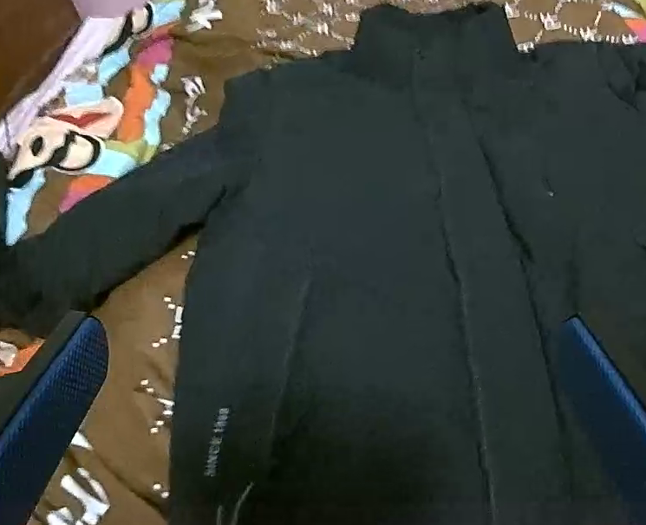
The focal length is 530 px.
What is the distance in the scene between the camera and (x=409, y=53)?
0.653 m

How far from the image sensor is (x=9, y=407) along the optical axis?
0.078 meters

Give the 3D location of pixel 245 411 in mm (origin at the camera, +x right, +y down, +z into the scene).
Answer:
(-62, 122, 418)

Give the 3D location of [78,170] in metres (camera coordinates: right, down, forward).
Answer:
(-0.389, -0.134, 0.772)

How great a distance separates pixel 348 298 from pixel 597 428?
370 mm

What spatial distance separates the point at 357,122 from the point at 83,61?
0.928 m

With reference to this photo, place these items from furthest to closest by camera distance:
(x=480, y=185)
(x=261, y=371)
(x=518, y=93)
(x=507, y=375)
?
(x=518, y=93)
(x=480, y=185)
(x=261, y=371)
(x=507, y=375)

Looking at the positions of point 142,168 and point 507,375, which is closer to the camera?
point 507,375

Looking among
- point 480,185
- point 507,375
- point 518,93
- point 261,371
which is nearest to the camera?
point 507,375

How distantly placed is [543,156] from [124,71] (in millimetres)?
853

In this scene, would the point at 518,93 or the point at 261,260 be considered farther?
the point at 518,93

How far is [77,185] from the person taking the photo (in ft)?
2.438

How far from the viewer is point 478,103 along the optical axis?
23.17 inches

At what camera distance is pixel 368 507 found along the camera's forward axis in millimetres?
355

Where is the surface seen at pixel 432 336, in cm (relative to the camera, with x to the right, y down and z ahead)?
(8.6, 6.1, 41.7)

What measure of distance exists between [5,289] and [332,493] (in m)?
0.446

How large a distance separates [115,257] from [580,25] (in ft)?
2.432

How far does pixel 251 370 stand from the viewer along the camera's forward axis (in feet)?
1.441

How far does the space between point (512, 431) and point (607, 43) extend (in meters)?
0.529

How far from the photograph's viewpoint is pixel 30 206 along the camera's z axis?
727 millimetres

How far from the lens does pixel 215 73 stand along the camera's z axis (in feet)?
2.866

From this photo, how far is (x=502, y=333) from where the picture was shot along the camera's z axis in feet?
1.317
